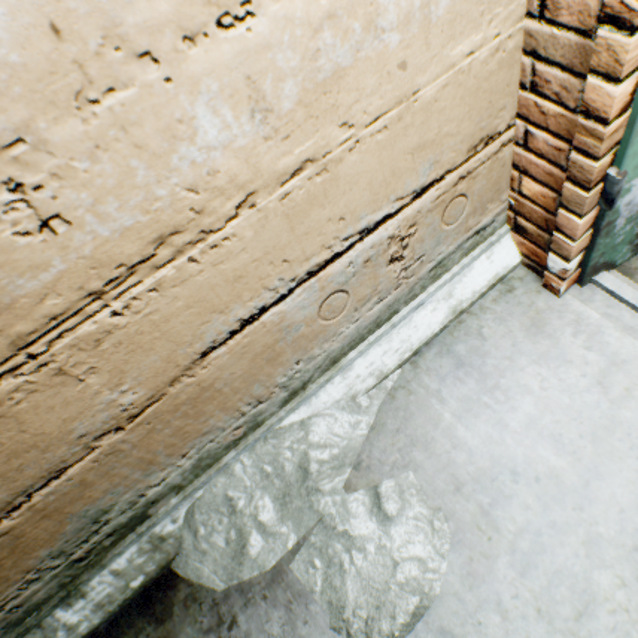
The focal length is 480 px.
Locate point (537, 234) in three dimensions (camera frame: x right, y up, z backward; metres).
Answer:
(0.81, 0.31, -1.66)

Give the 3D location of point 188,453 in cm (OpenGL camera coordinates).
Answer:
(-38, -40, -148)

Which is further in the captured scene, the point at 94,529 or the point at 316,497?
the point at 316,497

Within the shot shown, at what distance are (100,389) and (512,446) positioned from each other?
1.22 m

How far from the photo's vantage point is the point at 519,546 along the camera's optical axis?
4.46 feet

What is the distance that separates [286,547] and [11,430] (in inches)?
35.0

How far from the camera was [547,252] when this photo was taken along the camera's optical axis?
5.50 feet

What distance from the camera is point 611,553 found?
128cm

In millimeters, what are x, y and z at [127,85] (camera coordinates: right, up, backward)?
(-286, 357, -781)

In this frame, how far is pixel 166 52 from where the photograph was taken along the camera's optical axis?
78cm

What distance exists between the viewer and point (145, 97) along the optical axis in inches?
31.7

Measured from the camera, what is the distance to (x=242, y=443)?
1.61 m

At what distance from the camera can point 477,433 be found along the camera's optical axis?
1.57 meters

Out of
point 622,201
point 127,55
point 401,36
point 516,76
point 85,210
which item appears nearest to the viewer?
point 127,55

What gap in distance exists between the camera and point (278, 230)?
113cm

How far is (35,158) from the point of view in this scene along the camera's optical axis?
78 centimetres

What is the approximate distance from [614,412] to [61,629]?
1.88 m

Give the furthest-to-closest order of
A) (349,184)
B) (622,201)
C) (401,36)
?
(622,201) > (349,184) > (401,36)

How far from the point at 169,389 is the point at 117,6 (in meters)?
0.82

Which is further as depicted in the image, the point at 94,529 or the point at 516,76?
the point at 94,529

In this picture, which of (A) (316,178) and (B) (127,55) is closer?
(B) (127,55)

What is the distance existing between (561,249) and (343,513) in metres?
1.15

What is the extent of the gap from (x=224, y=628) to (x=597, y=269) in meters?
1.76
